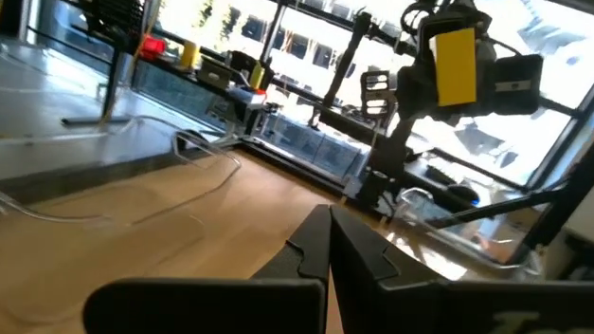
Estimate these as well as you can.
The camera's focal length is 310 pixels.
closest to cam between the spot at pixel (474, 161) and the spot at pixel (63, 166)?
The spot at pixel (63, 166).
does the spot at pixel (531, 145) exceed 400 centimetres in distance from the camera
No.
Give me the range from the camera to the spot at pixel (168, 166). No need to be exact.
About 57 centimetres.
